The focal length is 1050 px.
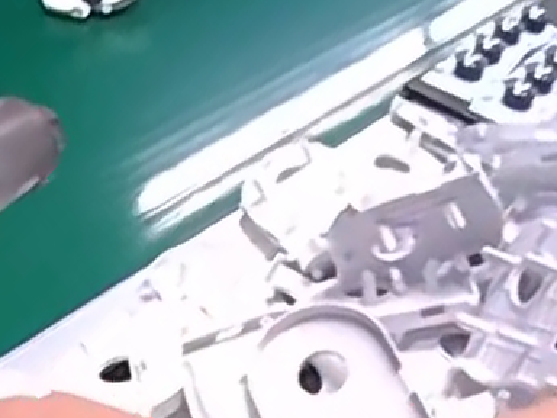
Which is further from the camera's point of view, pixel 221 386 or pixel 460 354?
pixel 460 354

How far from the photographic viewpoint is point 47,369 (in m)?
0.477

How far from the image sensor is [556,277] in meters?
0.464

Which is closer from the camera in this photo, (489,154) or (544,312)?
(544,312)

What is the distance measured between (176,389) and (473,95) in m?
0.371

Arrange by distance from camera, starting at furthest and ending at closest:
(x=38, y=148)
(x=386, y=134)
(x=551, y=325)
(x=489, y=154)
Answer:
(x=386, y=134)
(x=489, y=154)
(x=551, y=325)
(x=38, y=148)

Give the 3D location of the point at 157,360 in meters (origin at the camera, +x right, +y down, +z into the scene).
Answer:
(-0.056, 0.070, 0.483)

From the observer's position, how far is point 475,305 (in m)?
0.518

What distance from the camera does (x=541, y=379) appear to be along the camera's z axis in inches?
17.78

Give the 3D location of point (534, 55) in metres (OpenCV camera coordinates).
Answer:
(0.187, -0.112, 0.793)

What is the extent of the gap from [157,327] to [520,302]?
0.551 feet

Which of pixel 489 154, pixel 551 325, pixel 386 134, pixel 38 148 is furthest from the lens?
pixel 386 134

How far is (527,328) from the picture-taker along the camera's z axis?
1.539 ft

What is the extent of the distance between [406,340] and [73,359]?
160 millimetres

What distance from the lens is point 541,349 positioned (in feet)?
1.506

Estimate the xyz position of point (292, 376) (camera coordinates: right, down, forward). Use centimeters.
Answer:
(0.6, 7.5, 47.4)

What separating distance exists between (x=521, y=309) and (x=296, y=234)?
0.511ft

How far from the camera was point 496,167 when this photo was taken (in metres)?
0.563

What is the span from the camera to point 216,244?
1.944 ft

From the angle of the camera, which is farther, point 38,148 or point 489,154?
point 489,154

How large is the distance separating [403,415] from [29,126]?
0.765 ft

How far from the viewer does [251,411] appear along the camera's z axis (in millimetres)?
462
